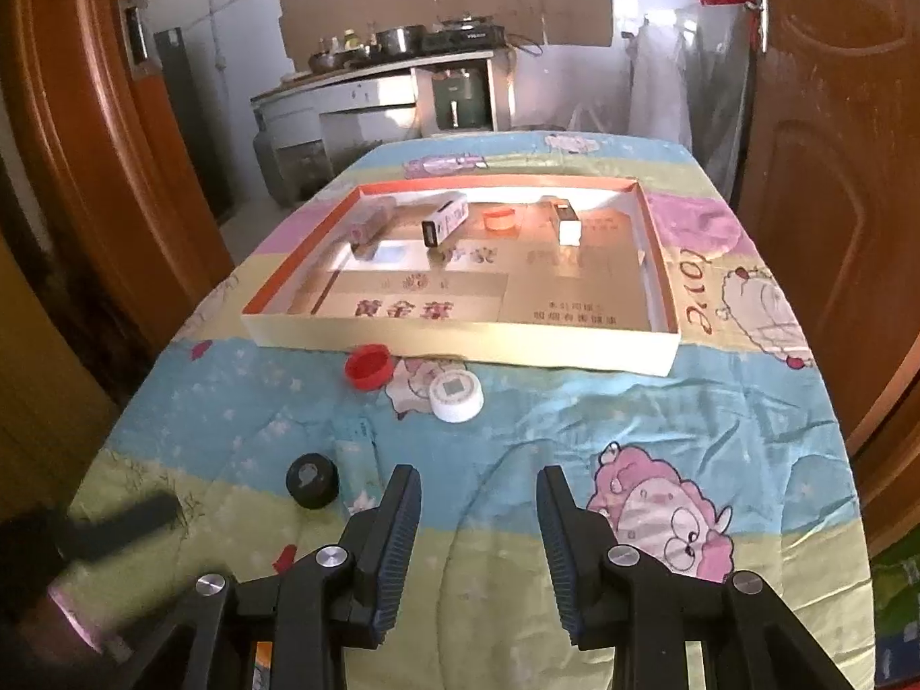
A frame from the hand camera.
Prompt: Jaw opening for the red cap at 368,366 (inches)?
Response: 1.2 inches.

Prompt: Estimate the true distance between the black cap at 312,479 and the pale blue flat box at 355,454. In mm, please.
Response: 27 millimetres.

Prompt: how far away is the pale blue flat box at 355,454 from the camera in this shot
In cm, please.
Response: 20.9 centimetres.

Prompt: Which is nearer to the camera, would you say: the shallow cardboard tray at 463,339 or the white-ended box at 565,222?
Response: The shallow cardboard tray.

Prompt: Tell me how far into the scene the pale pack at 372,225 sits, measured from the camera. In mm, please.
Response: 370 millimetres.

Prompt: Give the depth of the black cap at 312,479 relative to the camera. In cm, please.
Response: 19.8 centimetres.

